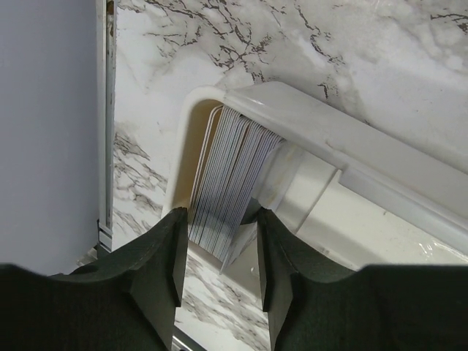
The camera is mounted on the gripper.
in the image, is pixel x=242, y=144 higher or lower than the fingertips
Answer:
higher
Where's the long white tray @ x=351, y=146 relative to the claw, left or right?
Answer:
right
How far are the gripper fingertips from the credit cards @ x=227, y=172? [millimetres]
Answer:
33 millimetres
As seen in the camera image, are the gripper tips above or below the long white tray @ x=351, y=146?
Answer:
below
